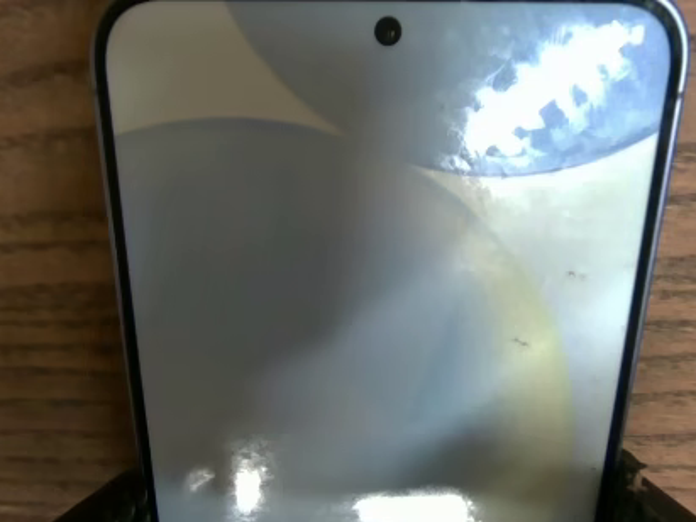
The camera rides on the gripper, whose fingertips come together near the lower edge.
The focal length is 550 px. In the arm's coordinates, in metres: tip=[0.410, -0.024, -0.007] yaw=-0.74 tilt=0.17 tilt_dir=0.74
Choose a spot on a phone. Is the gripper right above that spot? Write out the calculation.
Phone: pixel (388, 160)
Going straight down, the gripper lands at: (348, 501)
Offset right in the picture ~ 0.005 m
Offset up in the picture ~ 0.058 m
Picture right, in the arm's axes = (cos(yaw), sin(yaw)) = (cos(-0.74), sin(-0.74)) = (0.738, -0.674)
Picture up, in the arm's axes = (-sin(yaw), cos(yaw)) = (0.674, 0.738)
Move = offset right * picture right + offset up * picture up = 0.005 * (0.738, -0.674) + 0.058 * (0.674, 0.738) = (0.043, 0.039) m
Target = tip + move = (0.410, -0.024) + (0.043, 0.039) = (0.453, 0.015) m
Length of the move = sqrt(0.043**2 + 0.039**2) = 0.058 m
Lined up (within 0.02 m)? 0.058 >= 0.02, so no
